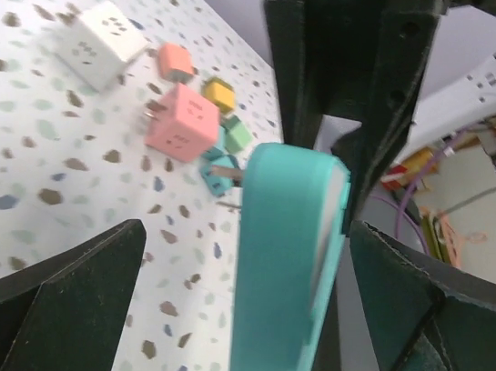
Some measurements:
(1) how wide would u say the pink cube located at 183,130 is
In centimetres, please.
Solution: 7.4 centimetres
(2) Can you estimate how wide the white socket cube located at 102,42 actually is, in centimetres?
Solution: 7.7 centimetres
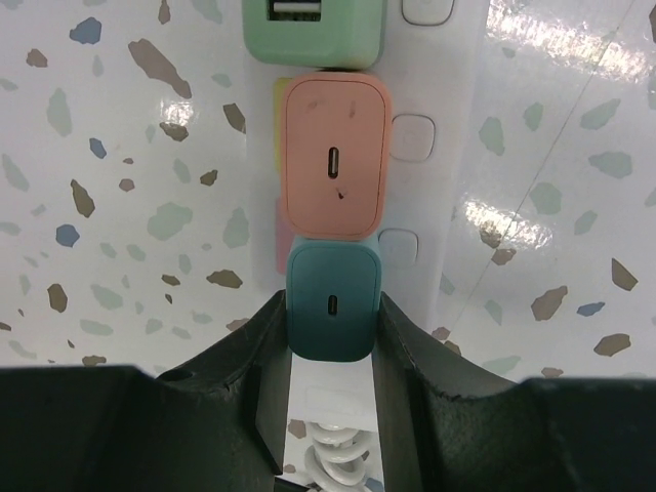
(3) how wide would u say the teal plug located at 333,276 is
In centimetres, please.
Solution: 2.7 centimetres
